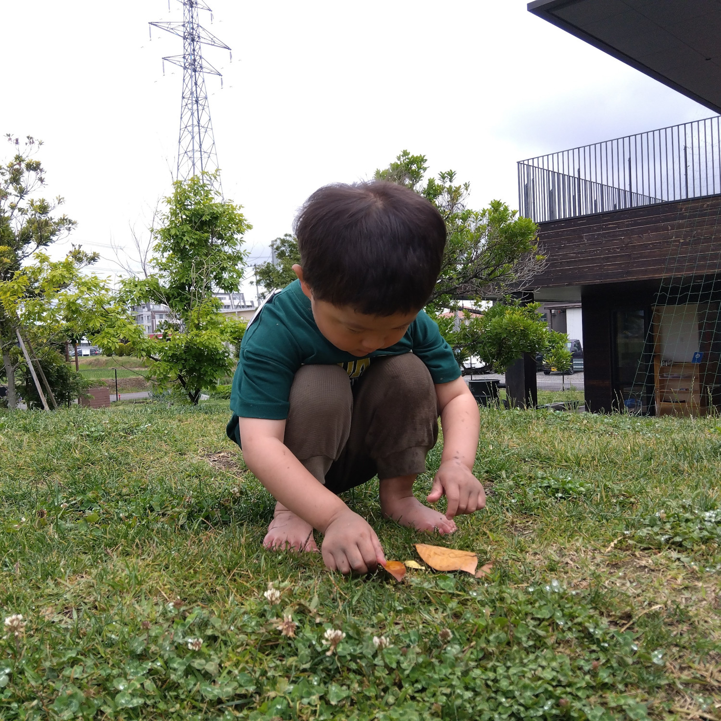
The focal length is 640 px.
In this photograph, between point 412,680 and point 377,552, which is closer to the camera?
point 412,680

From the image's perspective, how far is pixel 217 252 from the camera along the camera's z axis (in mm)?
9008

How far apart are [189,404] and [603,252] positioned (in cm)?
635

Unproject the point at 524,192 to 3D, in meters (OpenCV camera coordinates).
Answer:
(2.61, -2.69, 10.27)

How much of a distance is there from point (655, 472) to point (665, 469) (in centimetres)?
6

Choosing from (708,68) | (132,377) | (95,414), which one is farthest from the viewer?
(132,377)

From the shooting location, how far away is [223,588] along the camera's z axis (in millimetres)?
1405

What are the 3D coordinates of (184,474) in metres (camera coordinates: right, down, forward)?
(-0.71, 0.46, 2.59)

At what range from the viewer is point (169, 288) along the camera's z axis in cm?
904

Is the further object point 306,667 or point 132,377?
point 132,377

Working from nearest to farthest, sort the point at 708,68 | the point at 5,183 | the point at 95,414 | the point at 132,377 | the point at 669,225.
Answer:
the point at 95,414 → the point at 708,68 → the point at 669,225 → the point at 5,183 → the point at 132,377

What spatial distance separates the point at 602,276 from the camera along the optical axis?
9477mm

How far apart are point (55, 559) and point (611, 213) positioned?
9.26 meters

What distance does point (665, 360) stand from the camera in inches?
433

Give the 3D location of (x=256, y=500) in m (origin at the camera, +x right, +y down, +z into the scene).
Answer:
(-0.35, 0.47, 2.15)

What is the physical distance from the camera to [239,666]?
3.68ft

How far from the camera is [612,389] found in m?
11.7

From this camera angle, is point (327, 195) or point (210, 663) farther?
point (327, 195)

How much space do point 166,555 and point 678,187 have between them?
379 inches

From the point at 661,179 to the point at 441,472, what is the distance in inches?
376

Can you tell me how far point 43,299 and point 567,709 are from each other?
9.63 metres

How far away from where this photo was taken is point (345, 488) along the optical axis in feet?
6.84

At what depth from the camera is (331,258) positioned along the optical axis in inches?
55.6
